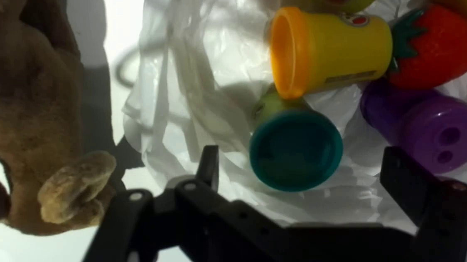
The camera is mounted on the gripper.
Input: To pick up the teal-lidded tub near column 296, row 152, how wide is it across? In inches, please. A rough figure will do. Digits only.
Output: 2
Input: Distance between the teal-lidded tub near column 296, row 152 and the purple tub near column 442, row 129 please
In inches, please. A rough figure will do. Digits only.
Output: 3
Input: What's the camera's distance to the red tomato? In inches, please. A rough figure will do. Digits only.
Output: 6
